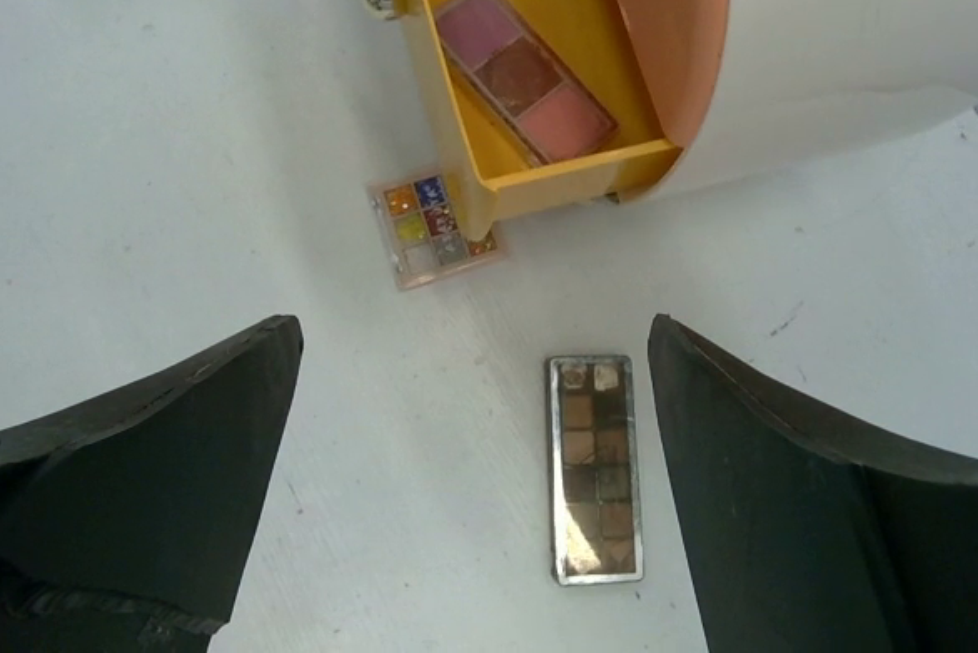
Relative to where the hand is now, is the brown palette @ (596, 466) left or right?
To grasp the brown palette @ (596, 466), the jaws have to slide right.
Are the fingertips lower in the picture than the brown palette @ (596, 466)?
No.
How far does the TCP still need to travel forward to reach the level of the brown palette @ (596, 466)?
Projected onto the approach axis, the distance from the fingertips to the brown palette @ (596, 466) comes to 69 millimeters.
